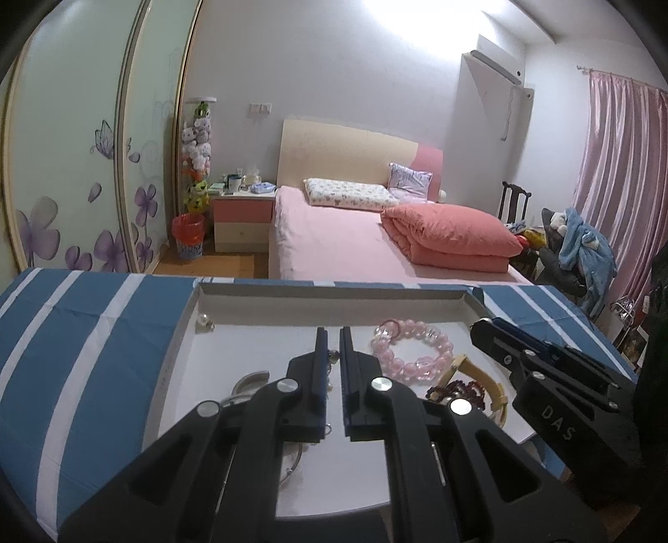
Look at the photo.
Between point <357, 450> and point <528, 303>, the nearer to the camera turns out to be point <357, 450>.
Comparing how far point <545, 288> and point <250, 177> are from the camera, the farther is point <250, 177>.
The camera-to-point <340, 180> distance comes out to 79 in.
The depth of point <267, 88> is 62 in.
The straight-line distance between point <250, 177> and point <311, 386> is 77 in.
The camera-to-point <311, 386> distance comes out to 3 in.
